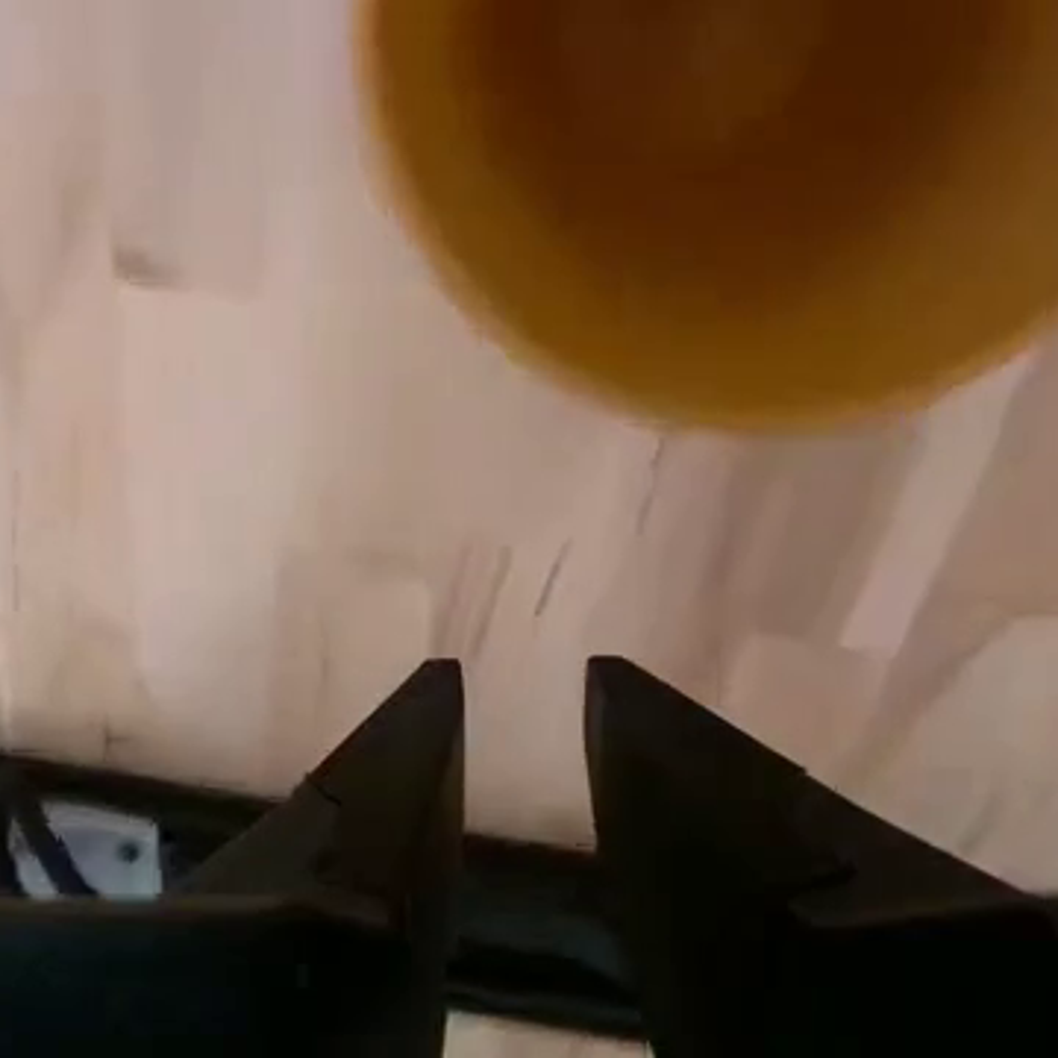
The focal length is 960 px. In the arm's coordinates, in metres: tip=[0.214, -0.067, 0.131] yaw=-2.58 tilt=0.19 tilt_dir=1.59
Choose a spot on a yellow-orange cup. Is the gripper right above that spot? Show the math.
Yellow-orange cup: pixel (877, 127)
Where the gripper would land: (543, 334)
Gap right in the image ≈ 0.065 m
Gap up in the image ≈ 0.049 m
Image right, in the arm's axes = (cos(yaw), sin(yaw)) = (cos(-2.58), sin(-2.58)) = (-0.846, -0.533)
Image up, in the arm's axes = (-sin(yaw), cos(yaw)) = (0.533, -0.846)
Move = gap right × image right + gap up × image up = 0.065 × (-0.846, -0.533) + 0.049 × (0.533, -0.846) = (-0.029, -0.076) m
Goal = tip + move = (0.214, -0.067) + (-0.029, -0.076) = (0.185, -0.143) m
Length of the move = √((-0.029)² + (-0.076)²) = 0.081 m
Lined up (within 0.02 m)? 0.081 ≥ 0.02, so no
